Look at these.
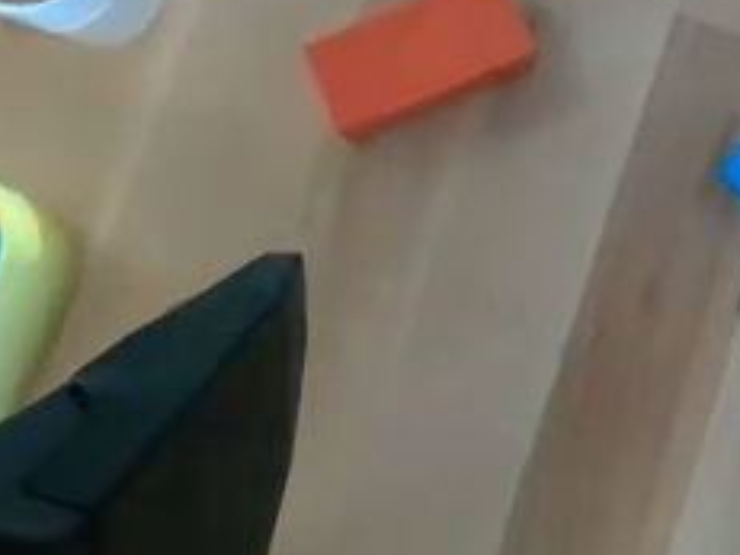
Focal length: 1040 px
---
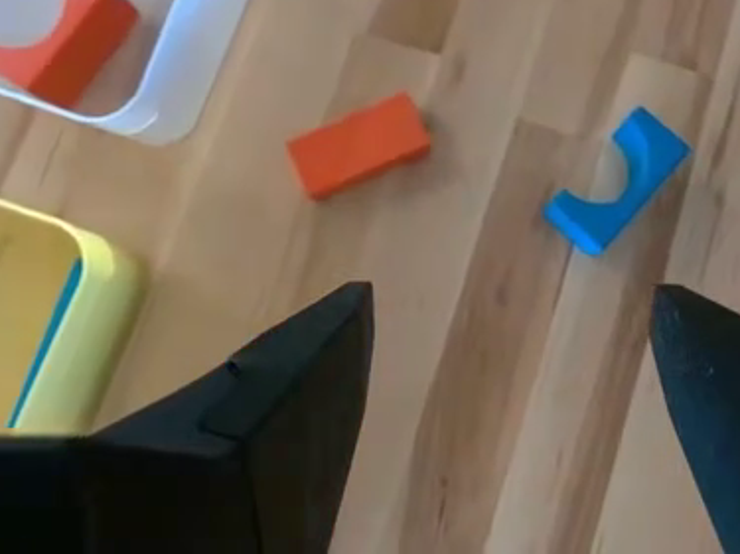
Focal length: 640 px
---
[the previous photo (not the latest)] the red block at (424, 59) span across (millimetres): 31
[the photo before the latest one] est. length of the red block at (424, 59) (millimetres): 64
